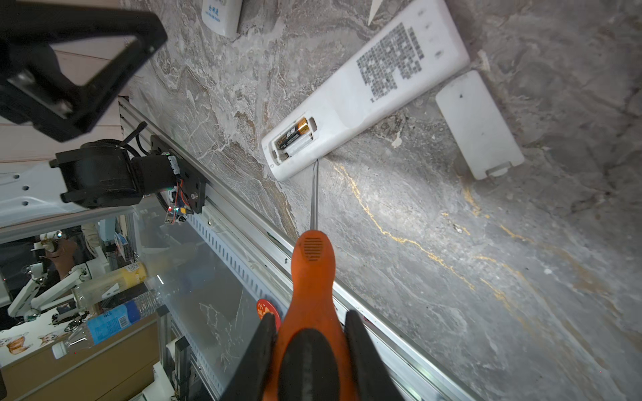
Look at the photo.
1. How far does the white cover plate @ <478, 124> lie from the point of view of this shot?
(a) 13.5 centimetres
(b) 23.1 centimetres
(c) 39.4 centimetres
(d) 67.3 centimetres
a
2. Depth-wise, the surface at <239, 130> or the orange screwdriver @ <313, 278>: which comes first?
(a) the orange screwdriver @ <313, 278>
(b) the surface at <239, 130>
a
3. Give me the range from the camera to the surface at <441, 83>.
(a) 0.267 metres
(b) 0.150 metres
b
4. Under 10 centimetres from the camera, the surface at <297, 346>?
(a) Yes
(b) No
a
